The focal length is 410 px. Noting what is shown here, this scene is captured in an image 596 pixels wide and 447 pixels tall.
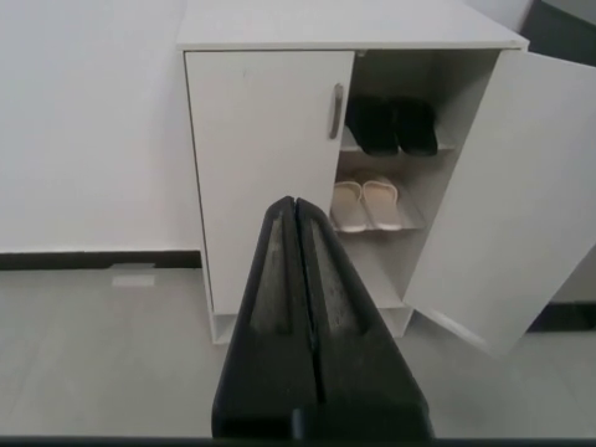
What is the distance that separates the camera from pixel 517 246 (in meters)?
0.874

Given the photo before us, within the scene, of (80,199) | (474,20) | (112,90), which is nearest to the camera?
(474,20)

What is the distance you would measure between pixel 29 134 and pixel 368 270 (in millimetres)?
1024

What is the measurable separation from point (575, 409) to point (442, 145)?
831 mm

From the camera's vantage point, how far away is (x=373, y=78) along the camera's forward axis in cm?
103.5

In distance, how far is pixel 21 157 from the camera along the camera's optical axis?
1.033 metres

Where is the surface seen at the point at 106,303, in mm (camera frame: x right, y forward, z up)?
(-618, 1240, -257)

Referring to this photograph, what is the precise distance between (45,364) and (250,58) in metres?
1.017

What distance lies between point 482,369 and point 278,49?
3.477 ft

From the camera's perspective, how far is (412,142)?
887mm

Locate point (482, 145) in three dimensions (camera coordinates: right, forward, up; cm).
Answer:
(35.6, 82.0, 15.1)

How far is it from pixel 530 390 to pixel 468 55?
91.7 cm

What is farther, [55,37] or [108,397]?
[108,397]

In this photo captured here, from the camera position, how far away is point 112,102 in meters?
0.974

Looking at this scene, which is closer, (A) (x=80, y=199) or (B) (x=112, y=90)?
(B) (x=112, y=90)

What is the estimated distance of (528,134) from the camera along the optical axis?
0.759 m

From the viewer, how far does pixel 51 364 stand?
1072mm

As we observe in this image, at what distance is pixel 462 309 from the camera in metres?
1.049

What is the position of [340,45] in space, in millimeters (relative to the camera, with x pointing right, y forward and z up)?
(65, 643, 280)

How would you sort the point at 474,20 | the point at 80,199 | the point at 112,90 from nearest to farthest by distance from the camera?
1. the point at 474,20
2. the point at 112,90
3. the point at 80,199

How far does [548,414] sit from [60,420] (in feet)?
4.197

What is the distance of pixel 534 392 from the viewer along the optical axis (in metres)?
1.163

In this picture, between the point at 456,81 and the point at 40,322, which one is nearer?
the point at 456,81
